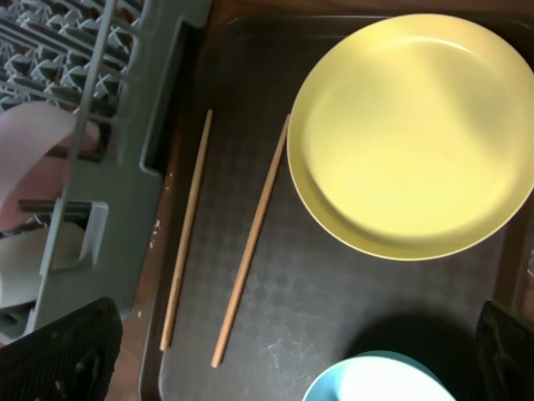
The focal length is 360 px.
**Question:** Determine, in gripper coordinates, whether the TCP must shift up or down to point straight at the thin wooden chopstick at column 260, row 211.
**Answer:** down

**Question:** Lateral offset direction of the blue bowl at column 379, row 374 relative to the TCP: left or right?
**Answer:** right

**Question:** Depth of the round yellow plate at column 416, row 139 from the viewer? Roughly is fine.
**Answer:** 283 millimeters

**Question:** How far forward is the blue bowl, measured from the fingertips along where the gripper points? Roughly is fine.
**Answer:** 121 millimeters

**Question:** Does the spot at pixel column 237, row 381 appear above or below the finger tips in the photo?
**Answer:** below

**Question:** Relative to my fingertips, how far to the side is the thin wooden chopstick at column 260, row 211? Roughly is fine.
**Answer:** 31 millimeters left

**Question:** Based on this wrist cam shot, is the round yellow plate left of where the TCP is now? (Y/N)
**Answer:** N

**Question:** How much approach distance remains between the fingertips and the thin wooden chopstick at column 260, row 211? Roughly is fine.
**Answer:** 220 millimeters

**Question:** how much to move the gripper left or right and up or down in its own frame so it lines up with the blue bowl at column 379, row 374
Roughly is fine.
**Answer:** 64 millimeters right and 163 millimeters down

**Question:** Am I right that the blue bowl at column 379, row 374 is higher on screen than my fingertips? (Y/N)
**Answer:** N

